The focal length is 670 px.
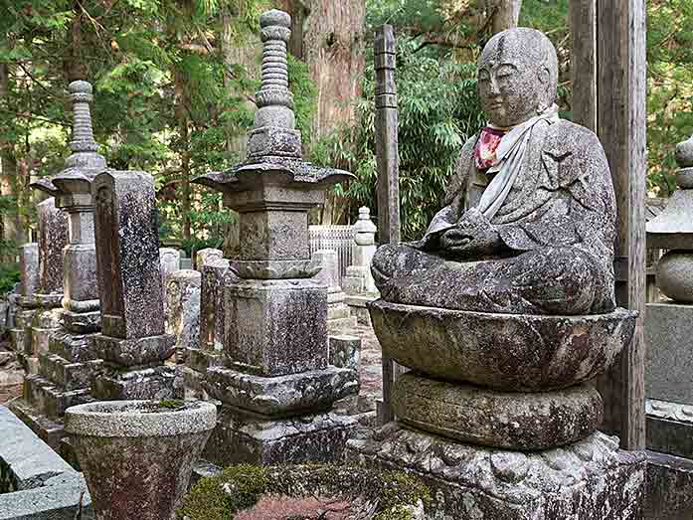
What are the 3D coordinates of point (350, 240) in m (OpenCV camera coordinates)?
(0.09, -0.46, 15.49)

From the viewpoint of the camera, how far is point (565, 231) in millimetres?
2752

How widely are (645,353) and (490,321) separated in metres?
1.82

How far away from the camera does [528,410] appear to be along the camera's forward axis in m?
2.59

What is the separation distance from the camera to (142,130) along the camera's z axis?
11398 millimetres

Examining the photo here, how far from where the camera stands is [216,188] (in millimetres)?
4309

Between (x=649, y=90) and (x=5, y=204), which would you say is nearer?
(x=5, y=204)

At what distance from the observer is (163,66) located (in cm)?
1019

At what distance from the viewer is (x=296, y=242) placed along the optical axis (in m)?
4.26

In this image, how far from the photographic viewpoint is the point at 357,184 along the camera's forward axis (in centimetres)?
1647

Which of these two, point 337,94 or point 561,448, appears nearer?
point 561,448

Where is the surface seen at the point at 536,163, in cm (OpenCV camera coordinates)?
(83, -42, 294)

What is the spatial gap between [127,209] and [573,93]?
10.0 feet

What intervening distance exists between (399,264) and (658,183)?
15.4 m

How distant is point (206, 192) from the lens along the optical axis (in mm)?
17156

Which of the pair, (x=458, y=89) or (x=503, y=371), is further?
(x=458, y=89)

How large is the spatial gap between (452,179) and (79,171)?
4272 millimetres

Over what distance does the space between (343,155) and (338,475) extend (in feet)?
46.7

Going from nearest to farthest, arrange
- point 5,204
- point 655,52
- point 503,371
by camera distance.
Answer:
point 503,371 < point 5,204 < point 655,52

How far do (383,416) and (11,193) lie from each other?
42.8 feet

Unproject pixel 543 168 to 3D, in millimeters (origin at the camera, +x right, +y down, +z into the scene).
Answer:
(857, -398, 2918)

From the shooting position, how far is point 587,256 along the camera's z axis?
102 inches

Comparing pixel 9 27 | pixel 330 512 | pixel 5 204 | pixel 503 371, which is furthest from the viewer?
pixel 5 204
